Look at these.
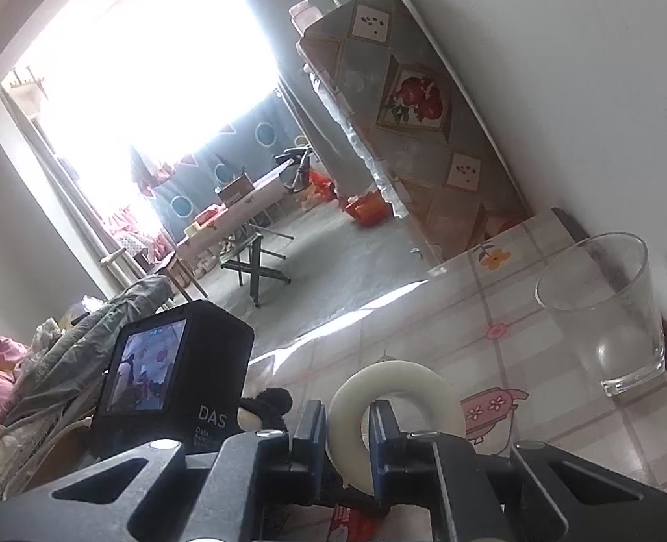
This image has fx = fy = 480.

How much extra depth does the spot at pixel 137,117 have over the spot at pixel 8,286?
0.65 metres
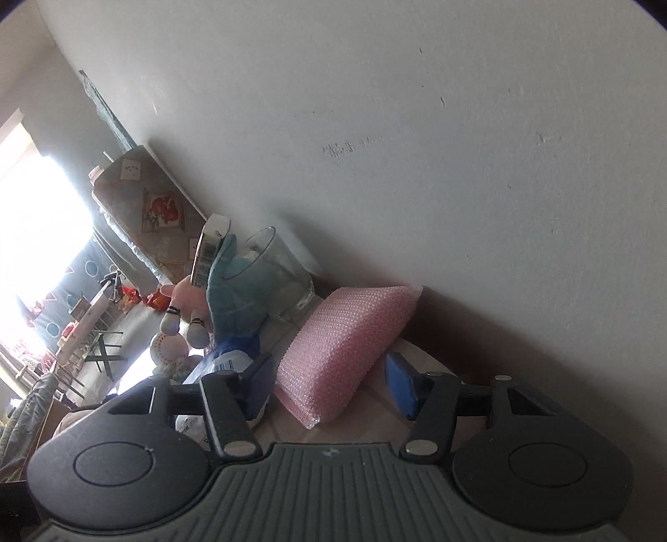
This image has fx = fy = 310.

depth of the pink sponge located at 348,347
0.16 metres
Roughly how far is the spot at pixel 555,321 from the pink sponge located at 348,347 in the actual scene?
0.11 metres
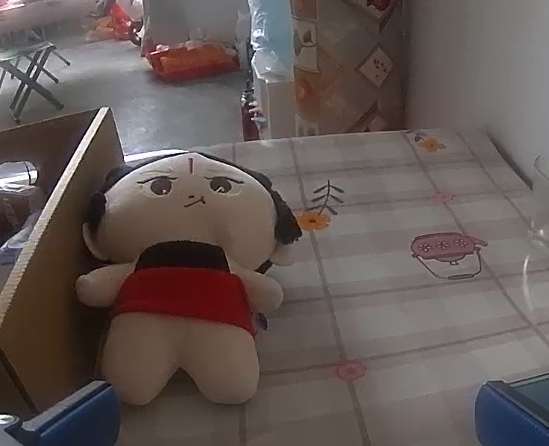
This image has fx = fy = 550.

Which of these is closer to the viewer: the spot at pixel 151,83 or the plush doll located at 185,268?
the plush doll located at 185,268
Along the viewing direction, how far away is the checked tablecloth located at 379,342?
0.38 metres
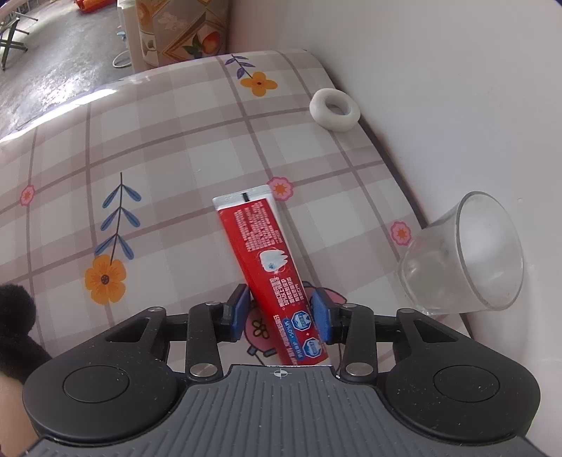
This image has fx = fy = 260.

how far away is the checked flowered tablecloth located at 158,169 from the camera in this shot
0.18 metres
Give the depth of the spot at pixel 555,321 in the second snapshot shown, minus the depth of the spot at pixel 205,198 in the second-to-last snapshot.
-0.29 metres
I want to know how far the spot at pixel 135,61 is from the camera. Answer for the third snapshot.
2.80 metres
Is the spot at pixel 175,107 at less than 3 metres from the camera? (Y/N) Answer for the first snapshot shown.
N
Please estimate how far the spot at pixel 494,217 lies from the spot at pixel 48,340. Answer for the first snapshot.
1.36 metres
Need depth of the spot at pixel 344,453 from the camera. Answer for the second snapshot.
0.06 metres
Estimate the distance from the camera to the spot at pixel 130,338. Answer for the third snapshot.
0.34 metres
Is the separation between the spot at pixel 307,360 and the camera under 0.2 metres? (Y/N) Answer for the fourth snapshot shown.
Y
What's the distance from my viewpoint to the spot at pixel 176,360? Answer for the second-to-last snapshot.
0.35 metres
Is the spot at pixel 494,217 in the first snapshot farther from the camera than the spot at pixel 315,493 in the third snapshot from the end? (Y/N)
Y
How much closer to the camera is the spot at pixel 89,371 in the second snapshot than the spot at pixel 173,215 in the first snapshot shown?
1.86 metres
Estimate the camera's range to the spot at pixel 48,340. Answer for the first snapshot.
1.36 metres
